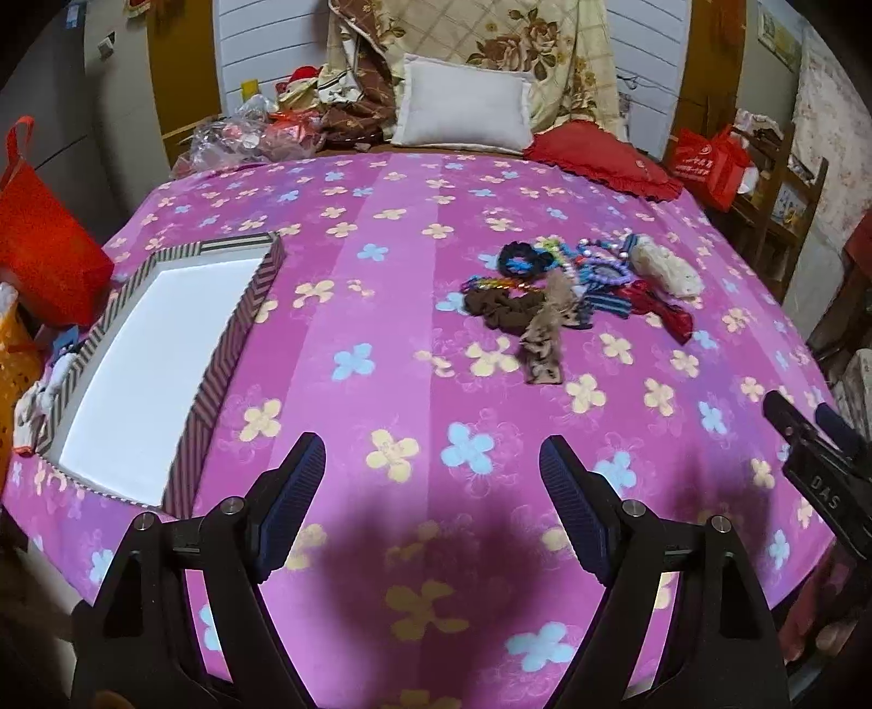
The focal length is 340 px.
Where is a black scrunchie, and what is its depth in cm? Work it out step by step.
Location: (537, 262)
Edge pixels: (498, 256), (550, 266)
Size in pixels = √((550 − 498)² + (266 − 256)²) = 53 px
Real size ≈ 5.9 cm
Distance = focal length × real size ÷ size in pixels = 340 × 5.9 ÷ 53 = 37.8 cm
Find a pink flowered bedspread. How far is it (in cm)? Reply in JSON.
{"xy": [431, 572], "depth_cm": 17.3}
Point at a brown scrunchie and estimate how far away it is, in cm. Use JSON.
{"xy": [507, 313], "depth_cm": 29.5}
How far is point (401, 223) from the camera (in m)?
0.43
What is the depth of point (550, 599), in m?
0.16
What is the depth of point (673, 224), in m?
0.52
